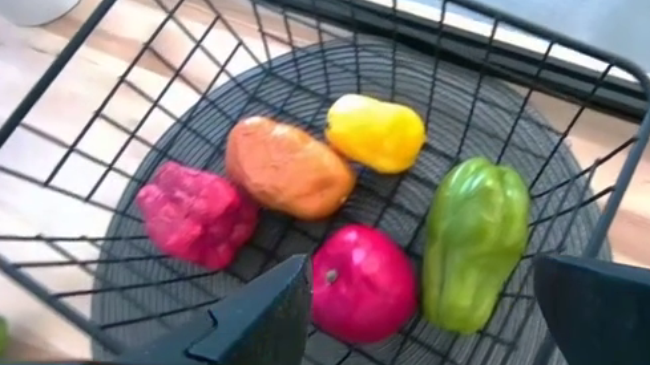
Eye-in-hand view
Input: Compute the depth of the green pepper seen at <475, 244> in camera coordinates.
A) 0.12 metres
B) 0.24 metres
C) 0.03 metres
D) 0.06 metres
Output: B
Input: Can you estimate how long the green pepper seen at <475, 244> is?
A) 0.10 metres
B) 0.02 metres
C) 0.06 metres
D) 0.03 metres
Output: A
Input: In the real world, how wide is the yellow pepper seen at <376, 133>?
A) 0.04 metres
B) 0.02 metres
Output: A
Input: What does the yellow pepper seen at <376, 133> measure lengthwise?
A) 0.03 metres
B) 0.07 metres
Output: B
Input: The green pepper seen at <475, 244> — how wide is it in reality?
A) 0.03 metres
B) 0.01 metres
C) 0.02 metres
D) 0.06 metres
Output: D
